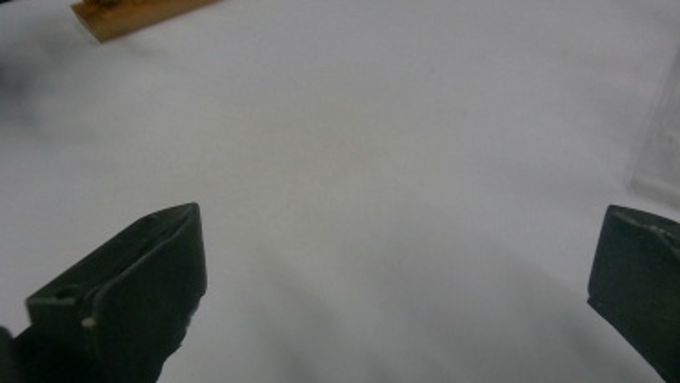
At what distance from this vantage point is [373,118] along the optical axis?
23.1 cm

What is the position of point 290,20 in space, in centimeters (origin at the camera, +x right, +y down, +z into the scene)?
(-4.2, -14.5, 33.8)

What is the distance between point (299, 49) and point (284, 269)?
195mm

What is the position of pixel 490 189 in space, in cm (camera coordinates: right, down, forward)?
(7.1, -0.1, 18.4)

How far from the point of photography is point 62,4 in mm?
421

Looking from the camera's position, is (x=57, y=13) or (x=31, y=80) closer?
(x=31, y=80)

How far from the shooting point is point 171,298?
74mm

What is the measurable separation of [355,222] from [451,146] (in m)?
0.071

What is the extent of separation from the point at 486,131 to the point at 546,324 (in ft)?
0.363

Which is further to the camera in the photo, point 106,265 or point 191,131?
point 191,131

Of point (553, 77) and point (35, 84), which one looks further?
point (35, 84)

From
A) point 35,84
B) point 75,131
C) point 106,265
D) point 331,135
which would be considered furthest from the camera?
point 35,84

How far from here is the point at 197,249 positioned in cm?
8.2

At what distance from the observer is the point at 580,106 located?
0.219 metres

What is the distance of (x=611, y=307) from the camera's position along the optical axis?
79 mm

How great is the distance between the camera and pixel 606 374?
0.403ft

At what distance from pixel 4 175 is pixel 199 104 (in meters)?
0.112

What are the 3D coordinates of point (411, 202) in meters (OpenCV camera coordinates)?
(0.034, 0.005, 0.183)

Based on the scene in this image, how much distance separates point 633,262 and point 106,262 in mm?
95

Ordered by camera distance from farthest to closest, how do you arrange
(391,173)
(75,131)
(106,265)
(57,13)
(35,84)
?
(57,13)
(35,84)
(75,131)
(391,173)
(106,265)

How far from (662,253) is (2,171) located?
0.297 meters

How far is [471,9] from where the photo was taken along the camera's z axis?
0.318 metres

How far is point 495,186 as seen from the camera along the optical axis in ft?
0.606
